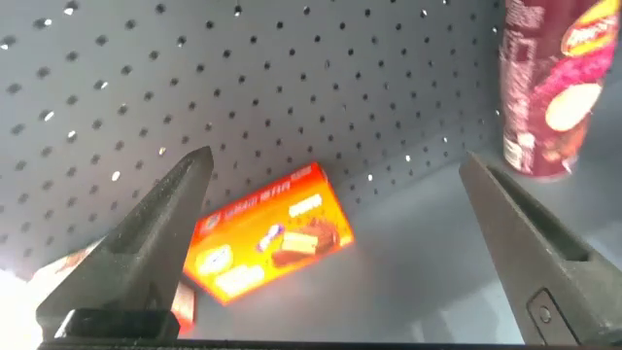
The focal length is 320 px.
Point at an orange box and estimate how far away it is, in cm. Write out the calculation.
Location: (279, 228)
Endpoints: (189, 275), (337, 200)
Size in the image = sqrt((337 - 189)^2 + (275 - 200)^2) = 166 px
True size ≈ 15.3 cm
Depth = focal length * true size / size in the image = 320 * 15.3 / 166 = 29.5 cm
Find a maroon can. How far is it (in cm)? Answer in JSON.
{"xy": [560, 33], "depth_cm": 23.2}
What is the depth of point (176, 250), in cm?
9.2
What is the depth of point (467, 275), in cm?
29.4
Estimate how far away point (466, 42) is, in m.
0.286
